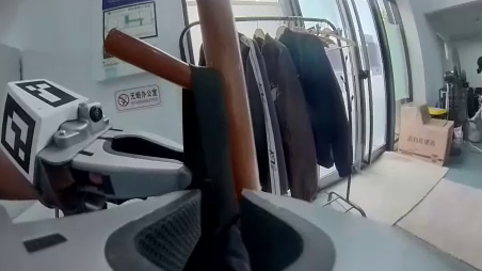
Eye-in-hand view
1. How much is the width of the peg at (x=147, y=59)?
Approx. 1.7 cm.
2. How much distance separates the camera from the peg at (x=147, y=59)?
Approx. 9.8 cm.
